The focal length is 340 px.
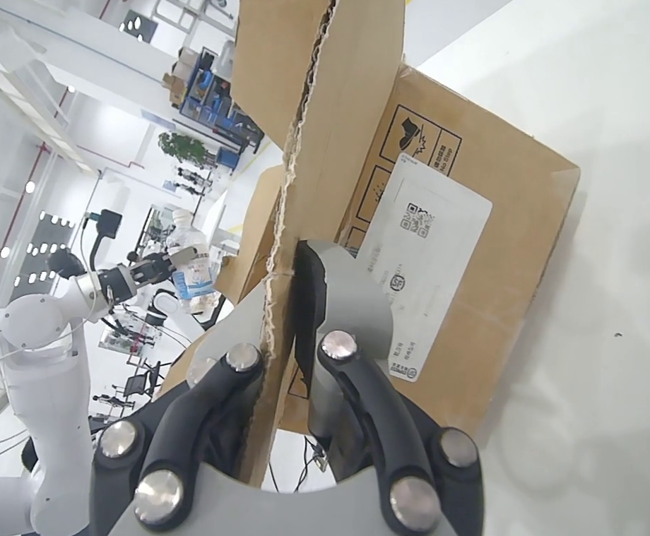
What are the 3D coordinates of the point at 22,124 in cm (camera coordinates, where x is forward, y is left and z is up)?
(642.5, 640.1, 304.6)

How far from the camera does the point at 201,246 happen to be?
0.571 metres

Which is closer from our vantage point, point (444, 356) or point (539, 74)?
point (444, 356)

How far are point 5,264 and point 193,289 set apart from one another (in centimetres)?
930.1

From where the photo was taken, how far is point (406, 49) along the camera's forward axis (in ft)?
6.679

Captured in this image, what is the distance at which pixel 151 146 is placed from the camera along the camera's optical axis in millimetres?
7029

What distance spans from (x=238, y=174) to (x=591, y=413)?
638.0 cm

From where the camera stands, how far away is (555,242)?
0.865 ft

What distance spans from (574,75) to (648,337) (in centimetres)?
23.7

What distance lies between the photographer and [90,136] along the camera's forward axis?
6755 millimetres

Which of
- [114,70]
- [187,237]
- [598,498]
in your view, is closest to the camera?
[598,498]

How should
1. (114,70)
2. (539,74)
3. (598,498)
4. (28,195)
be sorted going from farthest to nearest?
(28,195) > (114,70) > (539,74) > (598,498)

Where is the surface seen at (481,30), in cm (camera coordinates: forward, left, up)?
(44.0, -20.2, 30.8)

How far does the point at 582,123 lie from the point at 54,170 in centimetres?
939.3

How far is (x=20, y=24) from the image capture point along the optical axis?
4.676 m

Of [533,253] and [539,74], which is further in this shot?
[539,74]

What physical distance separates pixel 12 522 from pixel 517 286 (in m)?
0.681

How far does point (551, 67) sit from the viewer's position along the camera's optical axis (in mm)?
329

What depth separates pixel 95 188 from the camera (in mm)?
7166

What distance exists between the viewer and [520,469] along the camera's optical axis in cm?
24.0

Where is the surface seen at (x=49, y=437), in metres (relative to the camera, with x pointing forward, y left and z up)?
(0.439, 0.397, -0.245)

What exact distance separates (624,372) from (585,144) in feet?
0.589

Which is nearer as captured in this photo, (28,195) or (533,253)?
(533,253)
